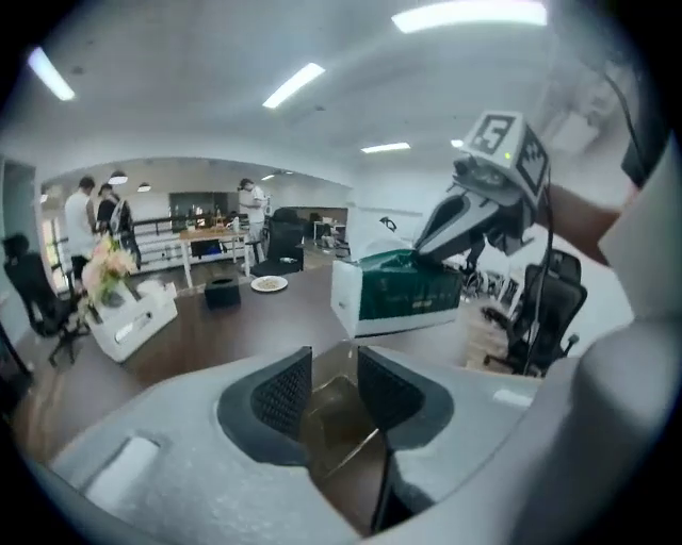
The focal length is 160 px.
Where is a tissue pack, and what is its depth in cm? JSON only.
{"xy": [387, 292], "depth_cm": 15.1}
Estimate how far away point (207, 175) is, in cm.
325.3
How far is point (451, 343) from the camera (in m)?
0.391
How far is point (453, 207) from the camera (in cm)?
17.1
